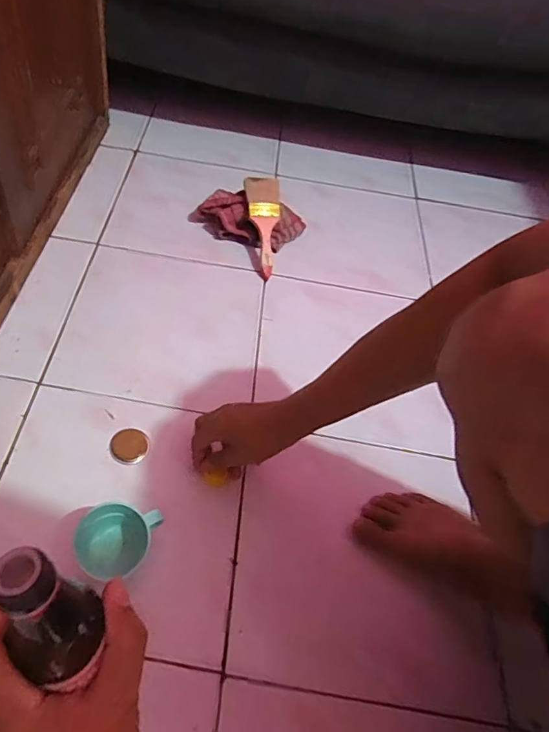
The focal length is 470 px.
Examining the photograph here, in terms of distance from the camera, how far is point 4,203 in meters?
0.622

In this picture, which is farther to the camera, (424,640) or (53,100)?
(53,100)

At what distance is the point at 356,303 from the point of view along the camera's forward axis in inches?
33.36

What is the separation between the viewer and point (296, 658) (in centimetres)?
51.5

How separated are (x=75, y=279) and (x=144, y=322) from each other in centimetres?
15.1

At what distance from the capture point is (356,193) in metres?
1.032

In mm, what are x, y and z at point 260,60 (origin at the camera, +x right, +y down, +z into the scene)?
(-34, -574, 893)

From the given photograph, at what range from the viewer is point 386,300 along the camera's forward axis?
0.860 m

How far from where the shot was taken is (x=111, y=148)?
38.31 inches

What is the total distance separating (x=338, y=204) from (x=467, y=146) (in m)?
0.319

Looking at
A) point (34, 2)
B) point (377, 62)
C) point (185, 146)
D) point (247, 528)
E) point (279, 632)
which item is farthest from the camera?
point (185, 146)

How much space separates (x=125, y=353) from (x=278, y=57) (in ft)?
2.051

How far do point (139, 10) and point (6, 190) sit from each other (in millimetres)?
486

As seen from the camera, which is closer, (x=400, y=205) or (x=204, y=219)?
(x=204, y=219)

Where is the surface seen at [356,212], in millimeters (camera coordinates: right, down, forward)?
(152, -307, 985)

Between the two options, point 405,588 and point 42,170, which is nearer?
point 405,588

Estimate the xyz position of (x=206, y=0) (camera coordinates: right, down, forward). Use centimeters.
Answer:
(-13.1, -66.8, 85.3)

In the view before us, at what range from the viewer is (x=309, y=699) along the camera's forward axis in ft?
1.625

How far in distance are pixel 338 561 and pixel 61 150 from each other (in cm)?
79.7

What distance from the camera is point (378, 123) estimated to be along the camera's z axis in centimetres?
102.9

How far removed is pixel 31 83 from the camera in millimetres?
651

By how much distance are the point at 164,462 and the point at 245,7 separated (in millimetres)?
878

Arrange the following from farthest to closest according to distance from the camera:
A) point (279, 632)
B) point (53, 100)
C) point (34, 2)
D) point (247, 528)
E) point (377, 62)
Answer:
point (377, 62)
point (53, 100)
point (34, 2)
point (247, 528)
point (279, 632)
